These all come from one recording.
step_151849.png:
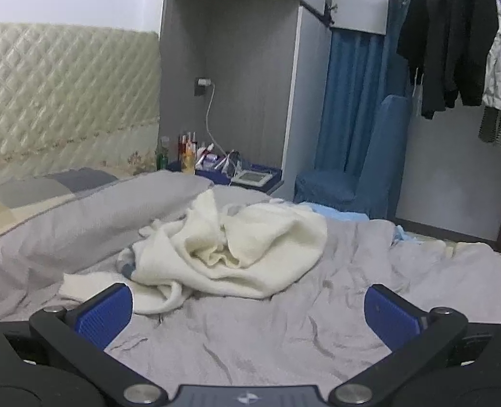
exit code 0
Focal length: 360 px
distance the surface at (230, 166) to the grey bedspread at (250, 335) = 119 cm
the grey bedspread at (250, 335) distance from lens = 52 cm
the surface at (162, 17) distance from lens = 134 cm
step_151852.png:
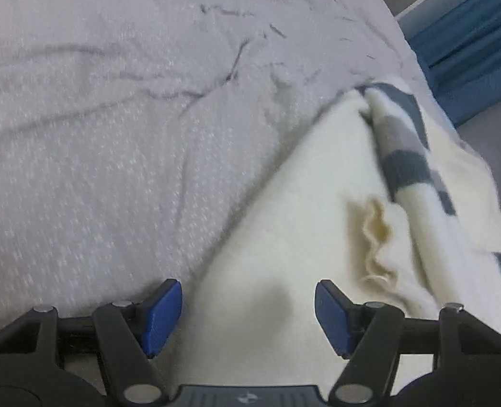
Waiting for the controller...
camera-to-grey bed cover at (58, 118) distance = 16 cm
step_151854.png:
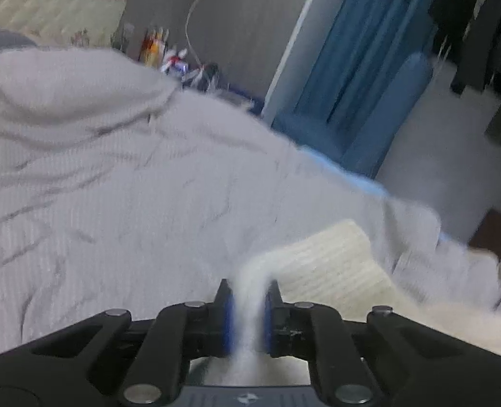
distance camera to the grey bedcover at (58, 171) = 38 cm
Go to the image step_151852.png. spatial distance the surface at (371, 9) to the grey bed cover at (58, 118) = 67 cm
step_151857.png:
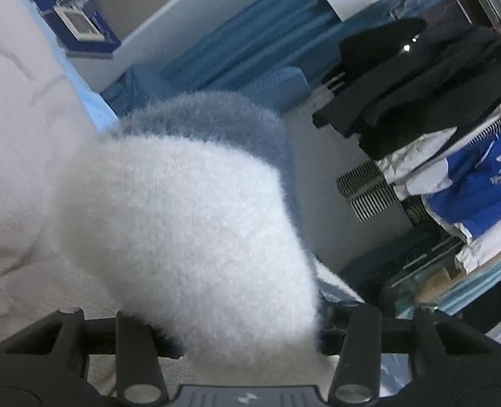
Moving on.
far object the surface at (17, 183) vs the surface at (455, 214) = the surface at (455, 214)
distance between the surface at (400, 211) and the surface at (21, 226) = 223 cm
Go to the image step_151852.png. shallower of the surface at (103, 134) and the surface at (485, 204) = the surface at (103, 134)
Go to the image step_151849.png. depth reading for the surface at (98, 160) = 116 cm
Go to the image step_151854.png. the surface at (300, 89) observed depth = 197 cm
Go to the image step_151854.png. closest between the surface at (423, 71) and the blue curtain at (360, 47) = the surface at (423, 71)
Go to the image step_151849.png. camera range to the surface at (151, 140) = 142 cm
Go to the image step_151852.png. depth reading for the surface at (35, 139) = 15 cm
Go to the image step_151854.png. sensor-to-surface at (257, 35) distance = 127 cm
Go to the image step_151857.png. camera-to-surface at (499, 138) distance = 132 cm
